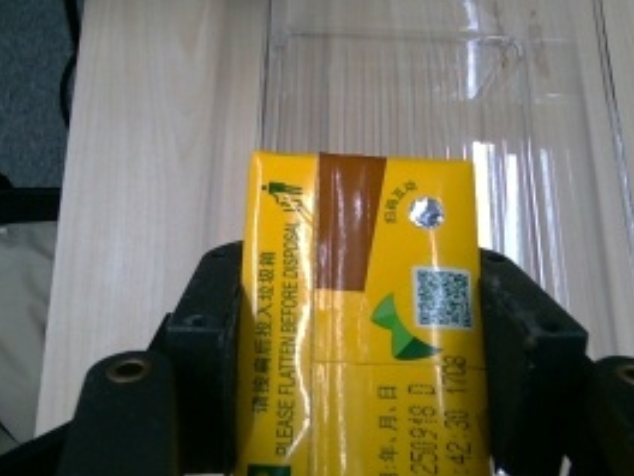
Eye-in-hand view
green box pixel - not in view
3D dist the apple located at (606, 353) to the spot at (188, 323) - not in the image
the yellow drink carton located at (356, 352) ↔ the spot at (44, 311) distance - 13 inches
